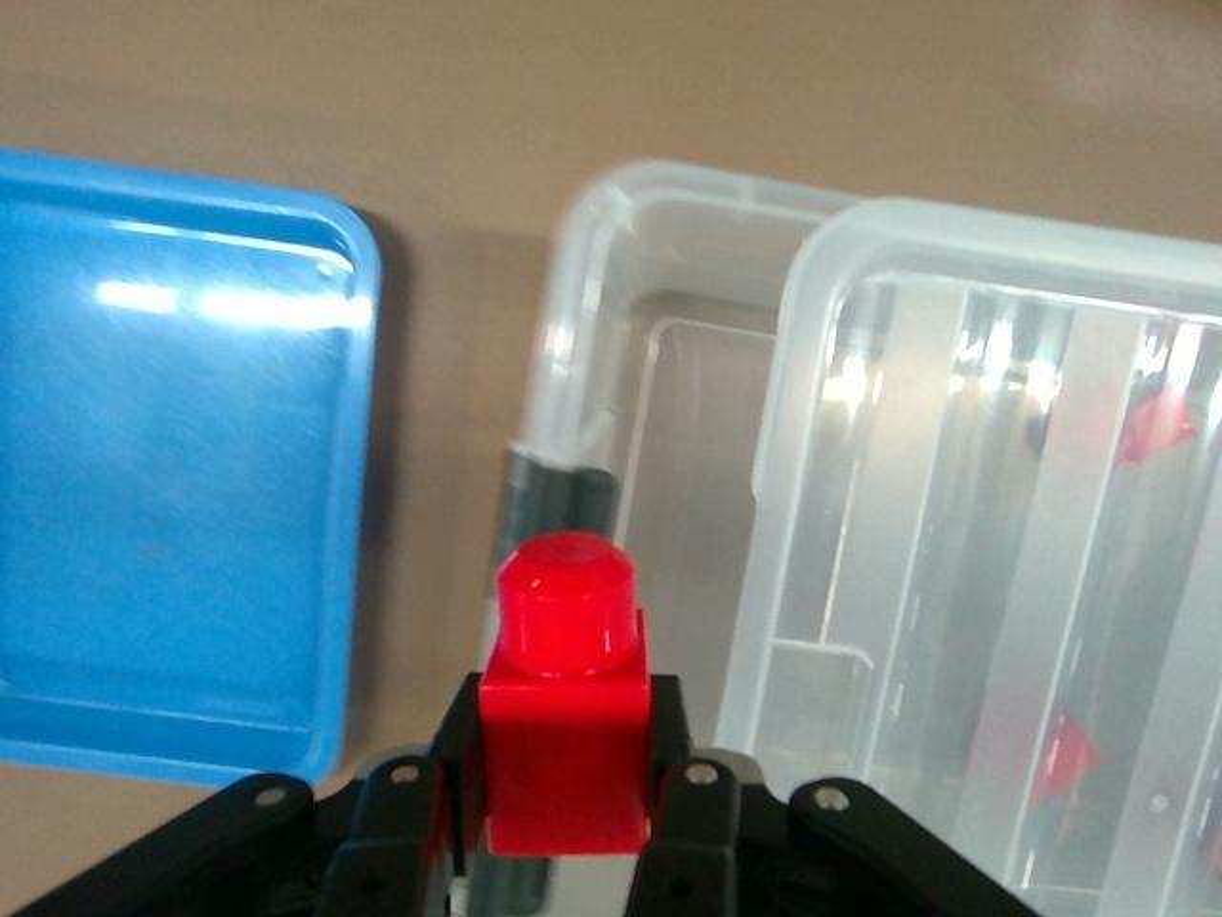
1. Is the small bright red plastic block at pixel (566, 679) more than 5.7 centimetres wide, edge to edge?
nope
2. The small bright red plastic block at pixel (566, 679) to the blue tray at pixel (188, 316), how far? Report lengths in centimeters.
37.4 centimetres
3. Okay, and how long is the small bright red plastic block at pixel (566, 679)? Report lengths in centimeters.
5.9 centimetres
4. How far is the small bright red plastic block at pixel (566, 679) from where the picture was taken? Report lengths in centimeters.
13.2 centimetres
